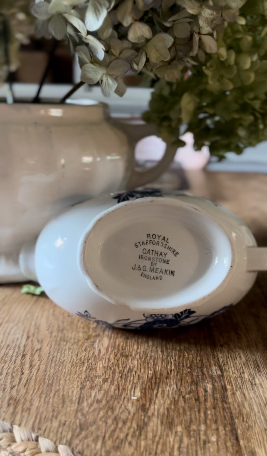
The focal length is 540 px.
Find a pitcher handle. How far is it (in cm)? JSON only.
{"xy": [133, 140], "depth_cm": 50.5}
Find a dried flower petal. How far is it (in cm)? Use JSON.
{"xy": [159, 47], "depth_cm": 36.5}
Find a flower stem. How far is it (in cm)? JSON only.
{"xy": [45, 72], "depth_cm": 47.5}
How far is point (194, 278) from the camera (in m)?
0.398
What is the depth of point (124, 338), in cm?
42.3
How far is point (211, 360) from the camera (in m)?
0.401
